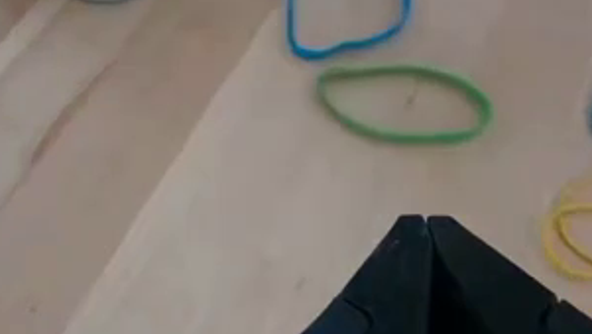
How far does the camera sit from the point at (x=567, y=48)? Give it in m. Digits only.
0.279

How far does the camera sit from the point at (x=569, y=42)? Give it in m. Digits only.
0.279

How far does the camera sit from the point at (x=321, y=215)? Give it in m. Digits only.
0.249

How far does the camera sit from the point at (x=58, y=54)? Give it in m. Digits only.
0.276

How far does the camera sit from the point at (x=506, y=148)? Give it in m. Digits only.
0.260

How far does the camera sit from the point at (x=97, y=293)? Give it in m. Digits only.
0.238

